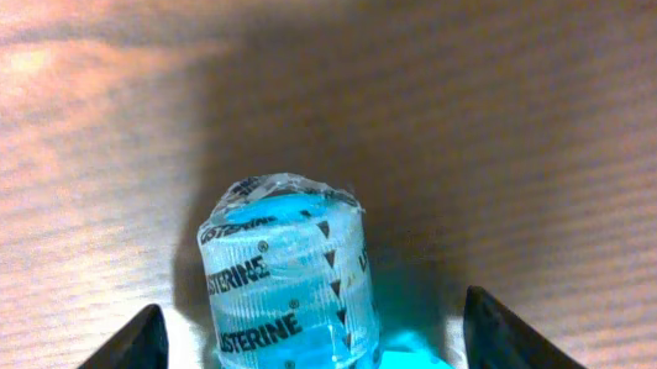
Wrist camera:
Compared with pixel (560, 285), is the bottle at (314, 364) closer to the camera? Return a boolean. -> True
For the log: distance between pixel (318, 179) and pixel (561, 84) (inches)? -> 2.3
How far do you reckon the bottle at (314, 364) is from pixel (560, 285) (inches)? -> 2.6
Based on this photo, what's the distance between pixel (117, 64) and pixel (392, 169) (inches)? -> 2.8
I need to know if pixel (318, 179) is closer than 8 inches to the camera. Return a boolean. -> True
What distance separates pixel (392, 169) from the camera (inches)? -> 3.8
